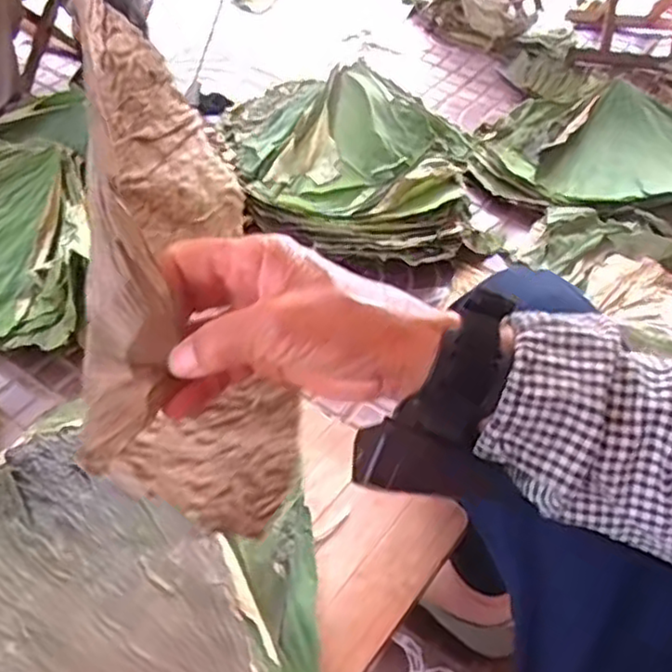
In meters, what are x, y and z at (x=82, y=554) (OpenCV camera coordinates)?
(-0.189, 0.163, 0.527)

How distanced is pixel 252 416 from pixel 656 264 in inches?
37.00

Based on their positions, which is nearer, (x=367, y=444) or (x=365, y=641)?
(x=367, y=444)

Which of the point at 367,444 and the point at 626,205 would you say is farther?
the point at 626,205

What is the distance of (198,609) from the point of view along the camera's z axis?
504 millimetres

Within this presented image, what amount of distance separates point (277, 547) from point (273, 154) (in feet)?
2.83

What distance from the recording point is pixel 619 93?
4.564 ft

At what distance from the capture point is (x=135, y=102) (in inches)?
14.75

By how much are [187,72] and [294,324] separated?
4.626 feet

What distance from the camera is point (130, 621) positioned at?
499 mm

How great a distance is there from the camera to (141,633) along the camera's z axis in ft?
1.62

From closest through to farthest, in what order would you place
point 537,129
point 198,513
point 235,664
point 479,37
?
1. point 198,513
2. point 235,664
3. point 537,129
4. point 479,37

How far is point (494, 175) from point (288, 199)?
0.43 m

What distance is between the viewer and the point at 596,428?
0.994 ft

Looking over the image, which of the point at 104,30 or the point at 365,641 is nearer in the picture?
the point at 104,30

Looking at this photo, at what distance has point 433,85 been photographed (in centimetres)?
162.3

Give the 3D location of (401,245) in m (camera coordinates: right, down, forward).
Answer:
(0.109, -0.149, 1.132)

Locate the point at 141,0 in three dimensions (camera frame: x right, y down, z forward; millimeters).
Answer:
(-323, -560, 1166)

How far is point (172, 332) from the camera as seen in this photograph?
326 mm

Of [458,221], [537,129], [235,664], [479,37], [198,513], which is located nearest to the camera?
[198,513]

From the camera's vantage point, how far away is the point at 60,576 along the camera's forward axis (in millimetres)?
515

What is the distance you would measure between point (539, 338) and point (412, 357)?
6.1 centimetres

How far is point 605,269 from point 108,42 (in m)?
1.00
